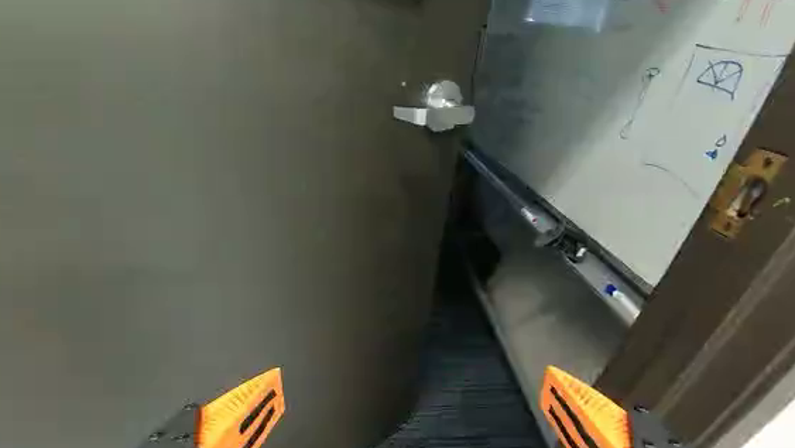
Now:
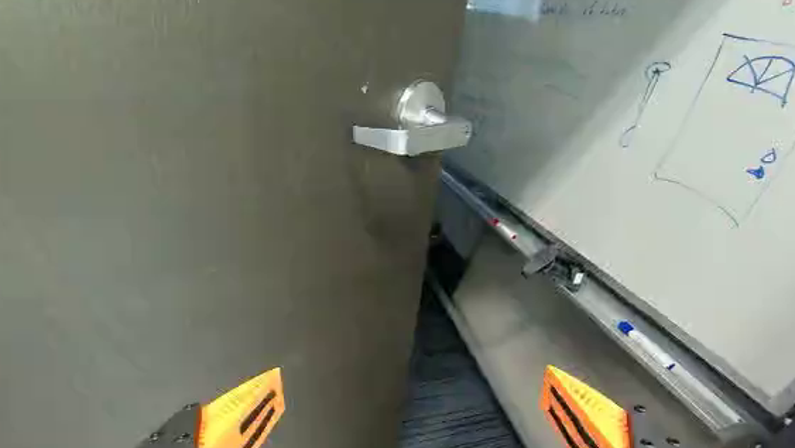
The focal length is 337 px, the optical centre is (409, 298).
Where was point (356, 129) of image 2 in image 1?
[395, 108]
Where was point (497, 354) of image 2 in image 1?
[517, 335]
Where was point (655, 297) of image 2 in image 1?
[636, 263]
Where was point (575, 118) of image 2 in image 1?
[589, 116]
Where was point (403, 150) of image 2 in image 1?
[424, 122]
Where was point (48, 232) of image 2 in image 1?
[231, 143]
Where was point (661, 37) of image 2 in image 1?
[654, 48]
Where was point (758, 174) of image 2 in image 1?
[713, 155]
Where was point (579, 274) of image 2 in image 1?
[582, 249]
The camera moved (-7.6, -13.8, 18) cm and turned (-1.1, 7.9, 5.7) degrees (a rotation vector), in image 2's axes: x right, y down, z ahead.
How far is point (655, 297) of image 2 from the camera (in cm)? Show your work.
In image 1: (636, 263)
Lens distortion: small
With the camera's turn undone = (636, 263) rotated by (1.1, -7.9, -5.7) degrees = (570, 241)
Shift in x = 570 − 655 = -85 px
Pixels from centre = 570 − 409 = 161 px
Depth = (focal length × move right − pixels from centre × move ahead) / shift = (337 × (-7.6) − 161 × 18) / (-85) = (-2561.2 − 2898) / (-85) = -5459.2 / (-85) = 64.2 cm
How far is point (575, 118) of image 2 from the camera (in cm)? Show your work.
In image 1: (589, 116)
Lens distortion: small
With the camera's turn undone = (589, 116) rotated by (1.1, -7.9, -5.7) degrees = (517, 104)
Shift in x = 517 − 575 = -58 px
Pixels from centre = 517 − 409 = 108 px
Depth = (focal length × move right − pixels from centre × move ahead) / shift = (337 × (-7.6) − 108 × 18) / (-58) = (-2561.2 − 1944) / (-58) = -4505.2 / (-58) = 77.7 cm
